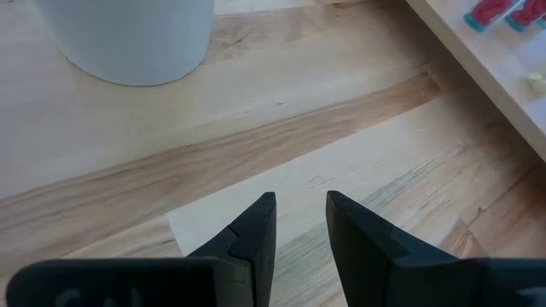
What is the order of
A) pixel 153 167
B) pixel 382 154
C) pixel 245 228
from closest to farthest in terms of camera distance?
pixel 245 228, pixel 153 167, pixel 382 154

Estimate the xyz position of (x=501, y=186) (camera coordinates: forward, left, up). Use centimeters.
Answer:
(22.2, -18.3, -2.5)

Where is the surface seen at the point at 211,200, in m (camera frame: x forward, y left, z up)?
(0.149, 0.035, -0.024)

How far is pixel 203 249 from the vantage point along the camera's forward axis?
0.208 ft

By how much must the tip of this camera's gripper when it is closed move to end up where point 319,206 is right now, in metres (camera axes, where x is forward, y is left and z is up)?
(0.057, -0.016, -0.012)

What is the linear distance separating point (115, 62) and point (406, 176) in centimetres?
19.6

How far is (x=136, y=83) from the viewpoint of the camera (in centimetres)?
16.1

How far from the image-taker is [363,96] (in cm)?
21.8

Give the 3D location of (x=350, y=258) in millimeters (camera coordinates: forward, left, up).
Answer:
(80, -22, -30)

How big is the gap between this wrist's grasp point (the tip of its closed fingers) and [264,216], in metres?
0.03

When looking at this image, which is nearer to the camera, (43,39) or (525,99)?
(43,39)

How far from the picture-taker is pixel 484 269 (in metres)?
0.04

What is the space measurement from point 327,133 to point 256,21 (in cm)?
10.8

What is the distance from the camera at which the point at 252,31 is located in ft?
0.70

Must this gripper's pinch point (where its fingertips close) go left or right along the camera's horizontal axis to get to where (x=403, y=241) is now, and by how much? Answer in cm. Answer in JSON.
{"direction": "right", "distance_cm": 2.0}

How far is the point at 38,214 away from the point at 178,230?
0.201ft

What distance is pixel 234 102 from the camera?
18.0 centimetres

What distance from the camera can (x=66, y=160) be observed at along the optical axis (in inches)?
5.36

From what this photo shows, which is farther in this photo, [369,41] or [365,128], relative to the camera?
[369,41]

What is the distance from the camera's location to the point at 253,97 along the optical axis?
7.33 inches

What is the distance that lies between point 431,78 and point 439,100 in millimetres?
24

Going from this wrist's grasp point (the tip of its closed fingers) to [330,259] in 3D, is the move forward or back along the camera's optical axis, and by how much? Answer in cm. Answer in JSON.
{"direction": "forward", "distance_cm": 4.5}

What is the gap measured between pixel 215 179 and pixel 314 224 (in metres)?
0.06

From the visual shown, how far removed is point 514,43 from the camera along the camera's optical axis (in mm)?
244

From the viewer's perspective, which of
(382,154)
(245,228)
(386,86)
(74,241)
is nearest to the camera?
(245,228)

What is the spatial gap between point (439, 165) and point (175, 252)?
0.20 metres
